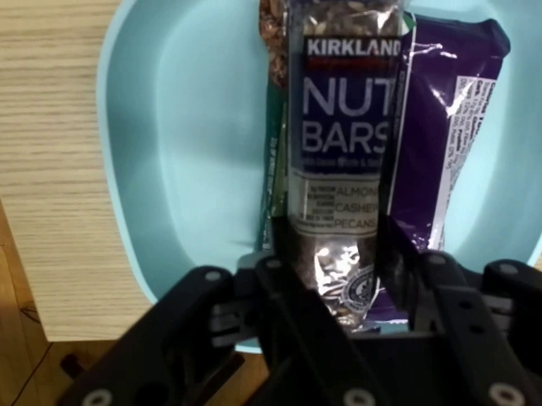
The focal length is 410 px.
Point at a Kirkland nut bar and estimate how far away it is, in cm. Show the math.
Pixel: (344, 32)
Opposite edges: (288, 161), (381, 164)
Size in pixels = √((381 - 288)² + (164 - 161)²) = 93 px
True size ≈ 3.1 cm
Depth = focal length · true size / size in pixels = 410 · 3.1 / 93 = 13.7 cm
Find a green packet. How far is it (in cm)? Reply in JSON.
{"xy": [273, 206], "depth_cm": 17.6}
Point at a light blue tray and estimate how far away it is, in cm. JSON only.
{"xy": [183, 60], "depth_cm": 16.9}
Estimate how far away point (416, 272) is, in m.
0.127
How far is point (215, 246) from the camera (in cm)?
20.9
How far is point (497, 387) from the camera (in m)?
0.073
